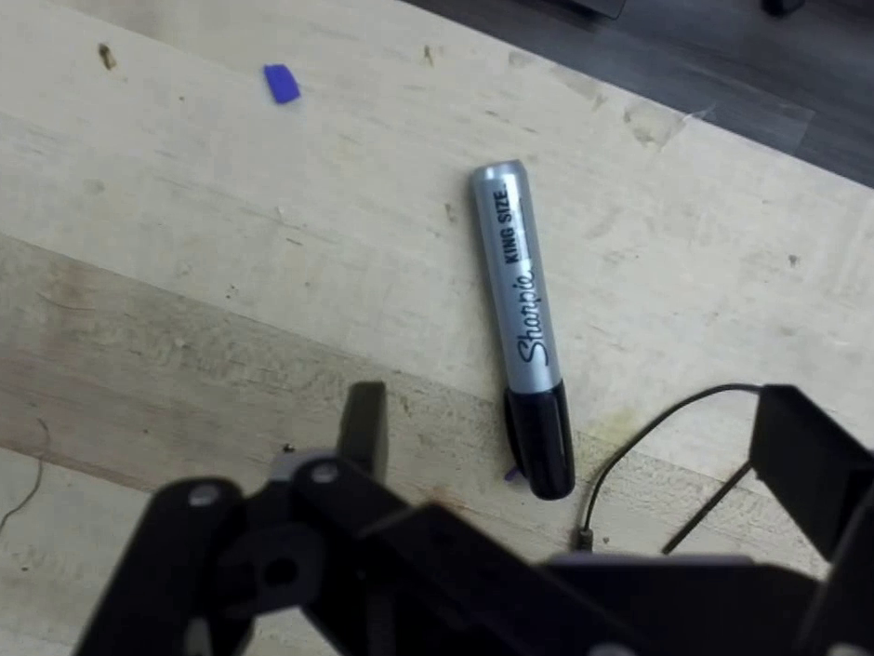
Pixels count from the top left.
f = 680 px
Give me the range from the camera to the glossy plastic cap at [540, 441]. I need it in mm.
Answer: The camera is 277 mm from the glossy plastic cap at [540, 441].
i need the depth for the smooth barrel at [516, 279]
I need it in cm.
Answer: It's roughly 26 cm from the lens.
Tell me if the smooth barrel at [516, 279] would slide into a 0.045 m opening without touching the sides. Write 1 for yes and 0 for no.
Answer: 1
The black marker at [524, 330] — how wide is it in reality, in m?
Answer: Around 0.02 m, I'd say.
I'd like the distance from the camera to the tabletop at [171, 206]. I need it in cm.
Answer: About 27 cm.
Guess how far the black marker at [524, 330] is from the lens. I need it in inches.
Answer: It's 10 in away.
